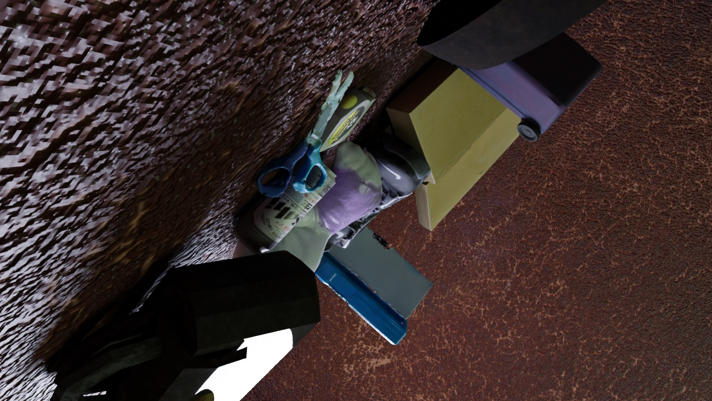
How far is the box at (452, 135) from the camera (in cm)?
75.7
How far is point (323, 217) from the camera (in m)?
0.541
